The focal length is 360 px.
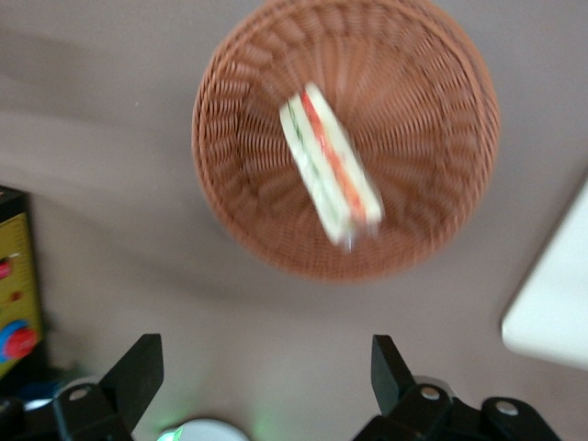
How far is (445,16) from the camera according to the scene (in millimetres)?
287

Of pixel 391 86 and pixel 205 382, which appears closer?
pixel 391 86

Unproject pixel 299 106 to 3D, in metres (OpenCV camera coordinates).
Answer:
(0.003, -0.115, 0.343)

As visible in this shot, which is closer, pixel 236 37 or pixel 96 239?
pixel 236 37

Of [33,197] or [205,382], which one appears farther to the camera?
[205,382]

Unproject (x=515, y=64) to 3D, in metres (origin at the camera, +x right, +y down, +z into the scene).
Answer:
(0.211, -0.155, 0.341)

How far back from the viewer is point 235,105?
37.1 cm

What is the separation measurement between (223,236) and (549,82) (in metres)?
0.392

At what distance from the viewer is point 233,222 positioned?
0.397 m

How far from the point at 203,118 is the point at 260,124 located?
0.064 metres

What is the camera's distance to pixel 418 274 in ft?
1.489

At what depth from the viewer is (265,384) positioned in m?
0.573

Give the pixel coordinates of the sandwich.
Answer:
(329,166)

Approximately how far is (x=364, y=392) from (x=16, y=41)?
2.097 feet

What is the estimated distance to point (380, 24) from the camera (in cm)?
31.5

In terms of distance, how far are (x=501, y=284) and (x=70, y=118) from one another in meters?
0.560

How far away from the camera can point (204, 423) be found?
61.1cm

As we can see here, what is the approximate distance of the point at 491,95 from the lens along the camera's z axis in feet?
1.005
